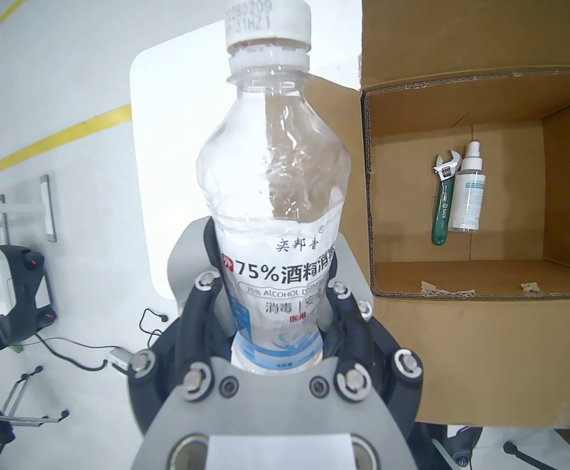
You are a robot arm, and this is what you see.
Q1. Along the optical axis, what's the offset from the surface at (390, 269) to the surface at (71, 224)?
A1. My estimate is 104.8 cm.

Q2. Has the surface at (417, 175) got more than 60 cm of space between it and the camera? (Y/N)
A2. N

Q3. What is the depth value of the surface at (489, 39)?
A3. Estimated at 14.2 cm.

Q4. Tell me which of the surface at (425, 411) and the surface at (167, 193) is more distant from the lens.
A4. The surface at (167, 193), by depth.

